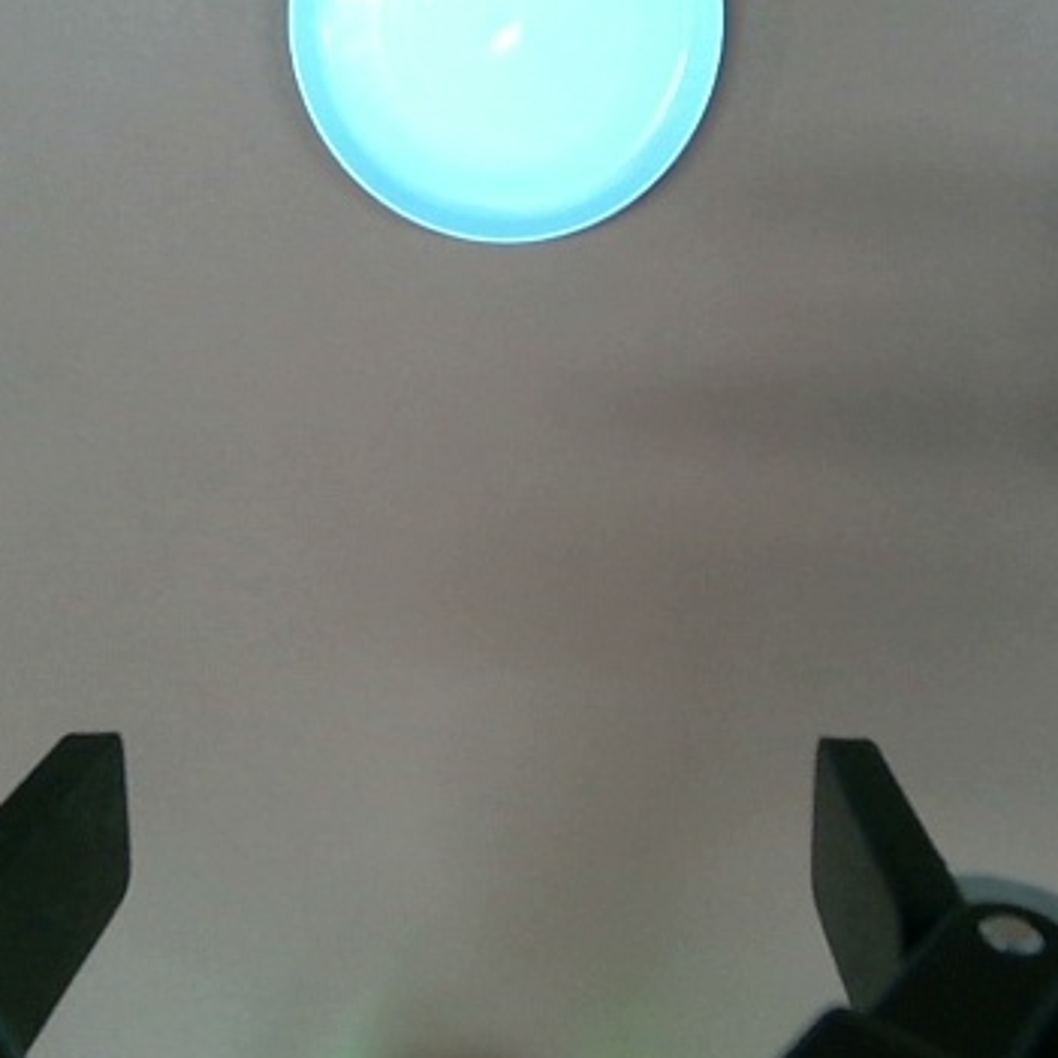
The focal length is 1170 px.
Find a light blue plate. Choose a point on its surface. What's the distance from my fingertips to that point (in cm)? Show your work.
Where the fingertips would meet: pixel (469, 804), depth ≈ 16.4 cm
Light blue plate: pixel (504, 10), depth ≈ 50.9 cm
Forward = object depth − fingertip depth = 50.9 − 16.4 = 34.5 cm
Right of the fingertips ≈ -0.6 cm
Down from the fingertips ≈ -21.6 cm
Straight-line distance = √(forward² + right² + down²) = √(34.5² + (-0.6)² + (-21.6)²) = 40.7 cm
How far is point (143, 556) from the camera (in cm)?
58.9
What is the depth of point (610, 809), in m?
0.616
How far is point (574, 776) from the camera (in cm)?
61.2
